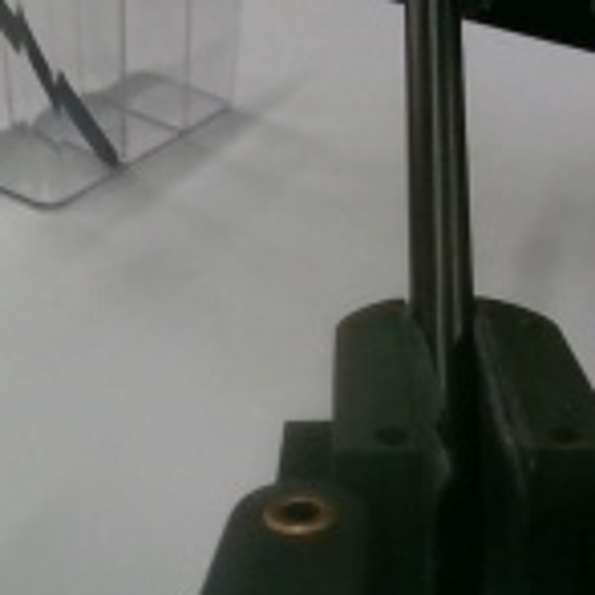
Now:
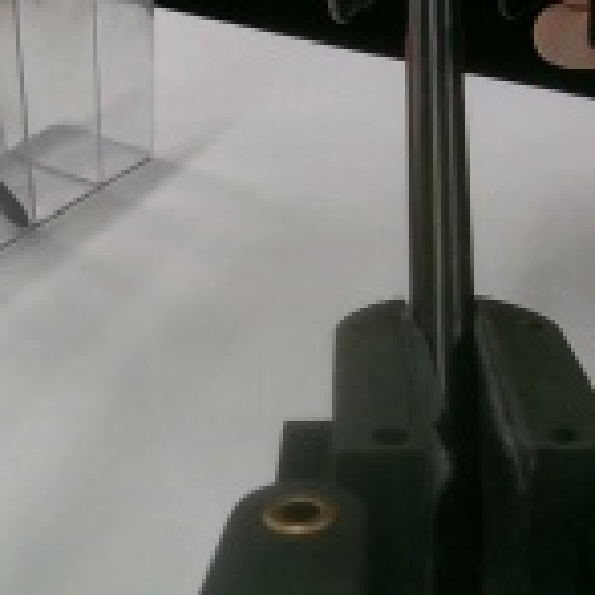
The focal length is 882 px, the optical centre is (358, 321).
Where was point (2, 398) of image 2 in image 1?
[95, 328]
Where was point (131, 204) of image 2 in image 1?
[211, 152]
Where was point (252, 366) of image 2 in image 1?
[326, 313]
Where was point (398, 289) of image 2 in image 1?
hidden
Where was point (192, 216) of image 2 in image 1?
[268, 167]
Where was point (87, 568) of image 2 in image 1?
[176, 487]
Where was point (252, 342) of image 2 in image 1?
[326, 290]
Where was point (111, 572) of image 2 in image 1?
[198, 492]
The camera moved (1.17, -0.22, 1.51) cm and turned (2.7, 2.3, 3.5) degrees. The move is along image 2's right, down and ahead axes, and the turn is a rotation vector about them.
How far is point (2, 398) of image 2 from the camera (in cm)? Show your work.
In image 1: (95, 328)
Lens distortion: small
Without the rotation = (95, 328) rotated by (-2.7, -2.3, -3.5) degrees = (58, 387)
Shift in x = 58 - 2 = 56 px
Pixels from centre = 58 - 358 = -300 px
Depth = (focal length · move right - pixels from centre · move ahead) / shift = (882 · 1.17 - (-300) · 1.51) / 56 = (1031.94 - (-453)) / 56 = 1484.94 / 56 = 26.5 cm
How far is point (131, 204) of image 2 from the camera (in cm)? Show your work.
In image 1: (211, 152)
Lens distortion: small
Without the rotation = (211, 152) rotated by (-2.7, -2.3, -3.5) degrees = (167, 204)
Shift in x = 167 - 131 = 36 px
Pixels from centre = 167 - 358 = -191 px
Depth = (focal length · move right - pixels from centre · move ahead) / shift = (882 · 1.17 - (-191) · 1.51) / 36 = (1031.94 - (-288.41)) / 36 = 1320.35 / 36 = 36.7 cm
